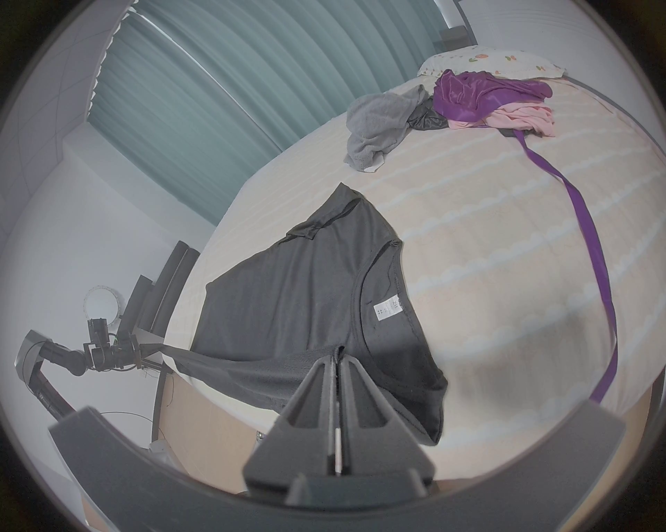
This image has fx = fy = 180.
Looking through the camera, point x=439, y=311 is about 16 centimeters away.
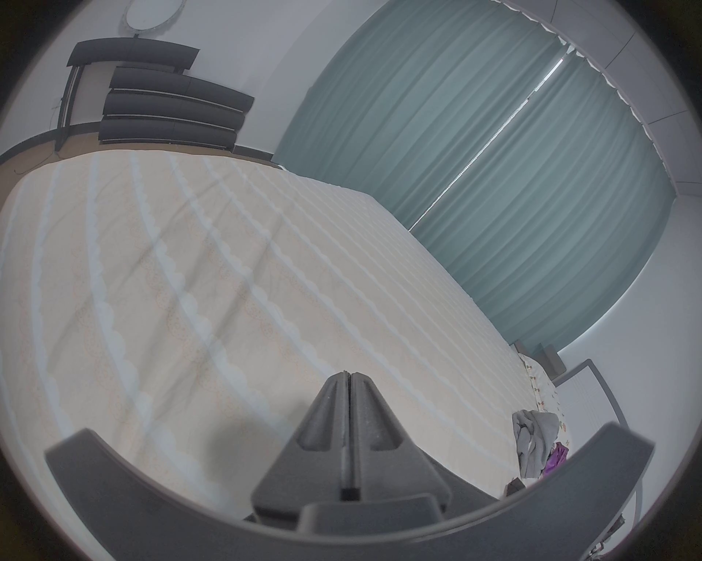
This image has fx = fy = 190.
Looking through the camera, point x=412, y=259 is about 70 centimeters away.
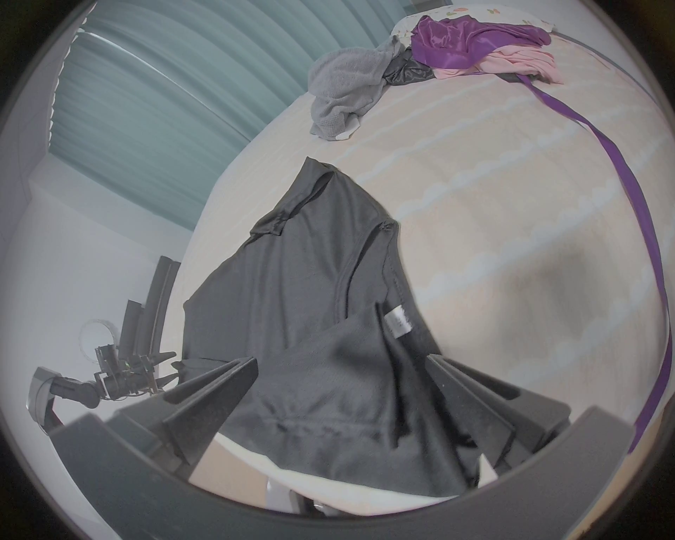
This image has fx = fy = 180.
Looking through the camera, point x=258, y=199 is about 39 centimeters away.
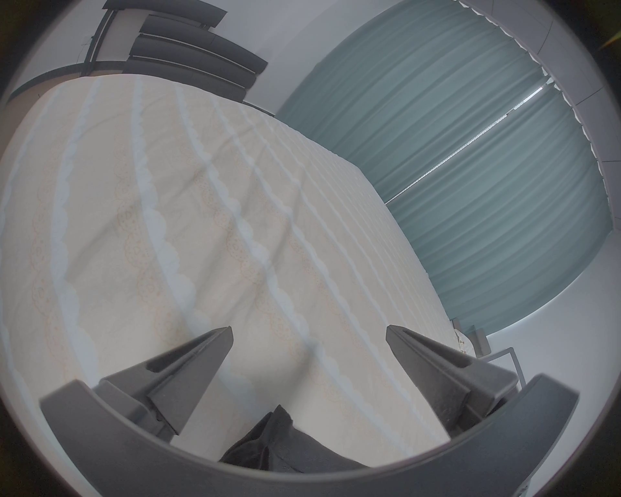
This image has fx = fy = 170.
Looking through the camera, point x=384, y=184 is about 129 centimeters away.
